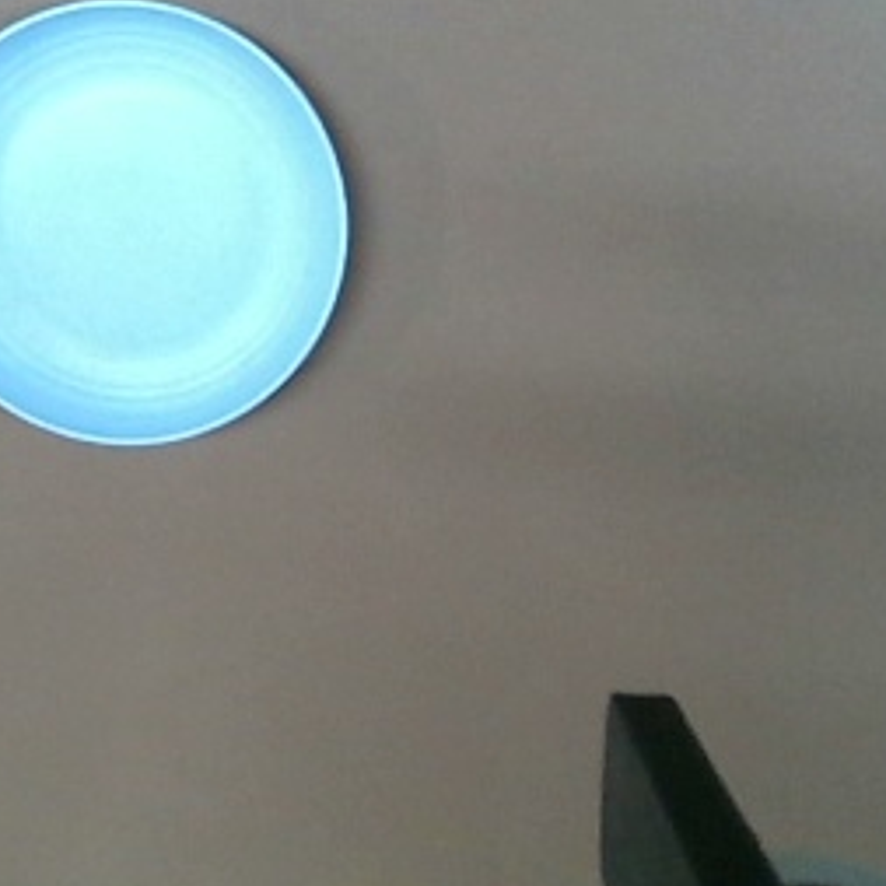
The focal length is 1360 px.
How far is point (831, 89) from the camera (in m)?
0.599
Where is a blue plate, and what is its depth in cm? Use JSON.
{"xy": [120, 222], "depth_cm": 62.0}
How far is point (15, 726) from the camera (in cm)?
67.3
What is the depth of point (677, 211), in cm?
61.2
